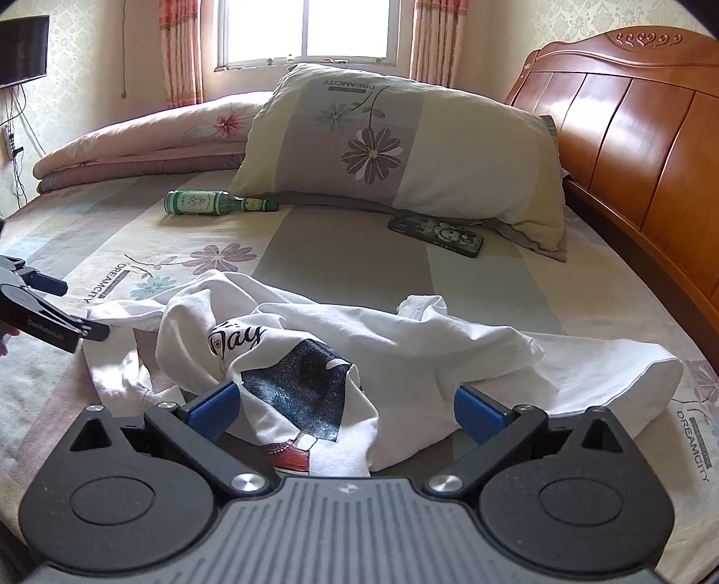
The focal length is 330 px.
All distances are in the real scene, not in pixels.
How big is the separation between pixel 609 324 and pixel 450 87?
221.8cm

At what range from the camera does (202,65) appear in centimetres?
190.0

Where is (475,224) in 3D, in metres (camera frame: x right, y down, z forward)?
(0.241, -0.159, 0.590)

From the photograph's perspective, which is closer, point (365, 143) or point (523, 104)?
point (365, 143)

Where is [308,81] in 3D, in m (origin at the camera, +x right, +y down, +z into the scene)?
(-0.081, -0.470, 0.577)

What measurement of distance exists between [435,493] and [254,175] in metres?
0.66

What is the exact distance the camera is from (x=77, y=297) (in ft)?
1.24

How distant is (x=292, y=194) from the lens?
62.6 centimetres

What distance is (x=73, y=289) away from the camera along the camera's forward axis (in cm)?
39.2

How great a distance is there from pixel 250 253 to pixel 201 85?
239.4 centimetres

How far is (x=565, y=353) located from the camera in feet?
1.07

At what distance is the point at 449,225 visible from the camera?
1.850 feet

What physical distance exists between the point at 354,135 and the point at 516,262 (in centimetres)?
35.6

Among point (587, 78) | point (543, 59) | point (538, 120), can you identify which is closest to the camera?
point (538, 120)

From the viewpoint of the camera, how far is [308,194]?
62.5cm

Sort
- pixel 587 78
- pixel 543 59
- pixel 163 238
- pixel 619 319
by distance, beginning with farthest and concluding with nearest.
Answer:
1. pixel 543 59
2. pixel 587 78
3. pixel 163 238
4. pixel 619 319

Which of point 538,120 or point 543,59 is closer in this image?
point 538,120

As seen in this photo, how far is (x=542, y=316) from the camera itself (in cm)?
38.2

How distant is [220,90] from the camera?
6.725 ft

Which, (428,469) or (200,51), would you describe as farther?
(200,51)

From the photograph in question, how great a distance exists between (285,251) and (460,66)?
2.27 m

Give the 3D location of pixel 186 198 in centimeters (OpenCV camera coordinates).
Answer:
(-31.8, -21.7, 58.1)

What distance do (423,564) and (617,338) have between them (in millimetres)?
466
